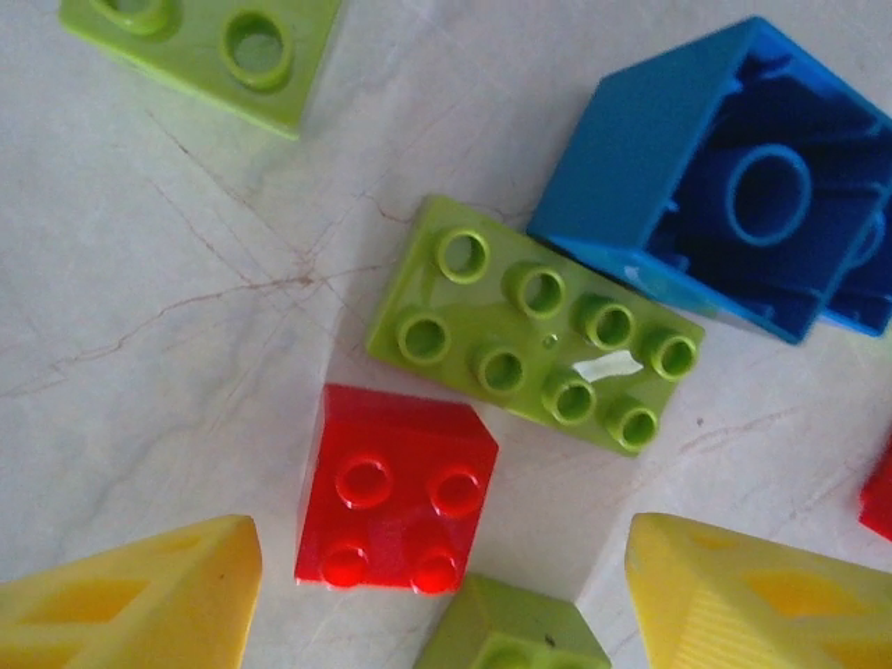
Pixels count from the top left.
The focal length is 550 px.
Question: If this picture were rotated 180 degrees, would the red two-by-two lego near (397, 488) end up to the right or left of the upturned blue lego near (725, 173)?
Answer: Right.

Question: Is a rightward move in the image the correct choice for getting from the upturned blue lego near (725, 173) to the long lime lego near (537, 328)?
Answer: No.

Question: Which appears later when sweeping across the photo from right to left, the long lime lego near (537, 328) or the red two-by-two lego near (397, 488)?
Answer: The red two-by-two lego.

